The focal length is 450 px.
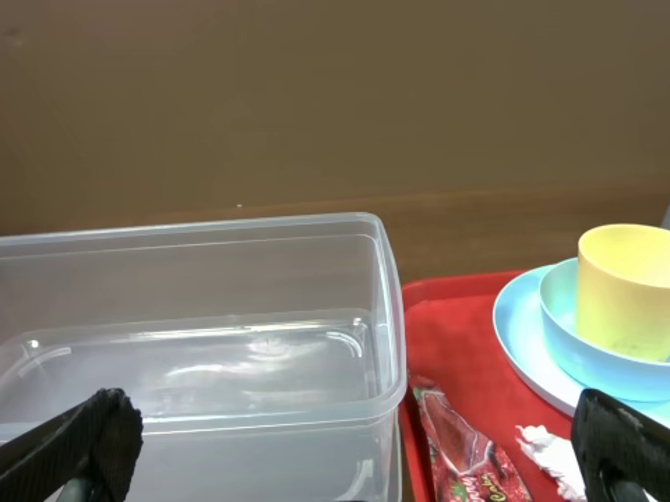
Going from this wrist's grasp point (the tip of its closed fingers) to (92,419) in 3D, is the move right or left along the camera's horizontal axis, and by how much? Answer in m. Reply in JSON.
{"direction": "left", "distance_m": 0.047}

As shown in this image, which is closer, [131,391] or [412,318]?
[131,391]

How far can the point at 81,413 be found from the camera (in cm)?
8.1

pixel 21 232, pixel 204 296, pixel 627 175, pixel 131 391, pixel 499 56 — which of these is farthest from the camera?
pixel 21 232

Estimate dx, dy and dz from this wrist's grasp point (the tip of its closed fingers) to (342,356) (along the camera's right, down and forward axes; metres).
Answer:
(0.002, 0.047, 0.253)

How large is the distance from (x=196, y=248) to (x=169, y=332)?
0.286ft

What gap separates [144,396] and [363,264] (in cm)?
18.6

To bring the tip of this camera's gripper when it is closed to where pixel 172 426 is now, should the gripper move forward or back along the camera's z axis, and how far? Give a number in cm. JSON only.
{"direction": "forward", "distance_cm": 9.5}

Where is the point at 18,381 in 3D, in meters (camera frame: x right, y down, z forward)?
(-0.244, 0.101, 0.360)

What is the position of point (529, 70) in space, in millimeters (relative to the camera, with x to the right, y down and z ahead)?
(238, -220, 538)

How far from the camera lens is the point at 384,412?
0.609ft

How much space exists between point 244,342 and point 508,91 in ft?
1.432

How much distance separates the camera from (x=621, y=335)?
27.1 cm

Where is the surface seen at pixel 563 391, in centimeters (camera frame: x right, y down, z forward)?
(15.3, 9.4, 29.5)

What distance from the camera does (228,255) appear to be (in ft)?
1.158

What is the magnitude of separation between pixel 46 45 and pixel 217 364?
438 millimetres

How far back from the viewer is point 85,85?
551mm

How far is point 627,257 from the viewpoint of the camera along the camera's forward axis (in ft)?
0.932

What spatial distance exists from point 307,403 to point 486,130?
429 millimetres

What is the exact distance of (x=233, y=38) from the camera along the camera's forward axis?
1.722 feet

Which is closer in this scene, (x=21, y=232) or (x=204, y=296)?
(x=204, y=296)

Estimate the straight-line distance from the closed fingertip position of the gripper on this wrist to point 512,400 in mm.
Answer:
243

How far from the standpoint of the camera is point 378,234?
1.016 ft

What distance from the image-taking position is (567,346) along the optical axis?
28.7cm

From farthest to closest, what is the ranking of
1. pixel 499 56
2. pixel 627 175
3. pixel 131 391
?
pixel 627 175 > pixel 499 56 > pixel 131 391

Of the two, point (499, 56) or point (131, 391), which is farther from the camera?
point (499, 56)

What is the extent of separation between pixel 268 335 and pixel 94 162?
38.8 centimetres
